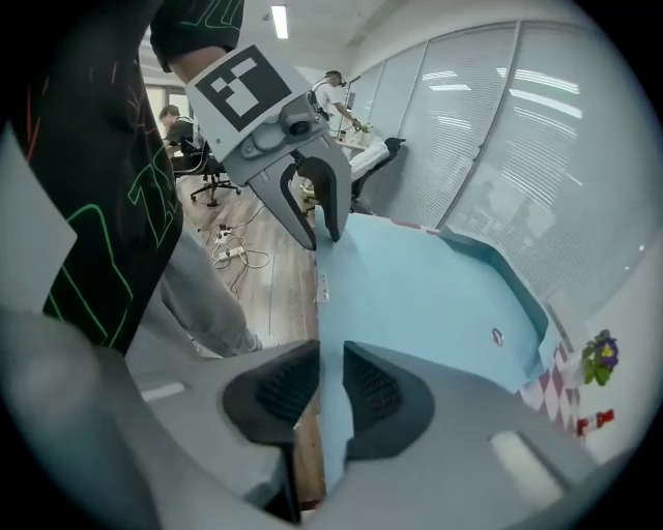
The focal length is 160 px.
Prompt: How much is the distance from point (222, 258) to the sheet located at (414, 299)?
Response: 51.1 in.

Prompt: Give the depth of the sheet located at (414, 299) relative to the camera.
Response: 6.3 in.

Prompt: Which is nearest the camera out of point (222, 258) and point (393, 318)?
Response: Point (393, 318).

Prompt: What distance is point (358, 174) from the camera at?
Response: 55.3 in.

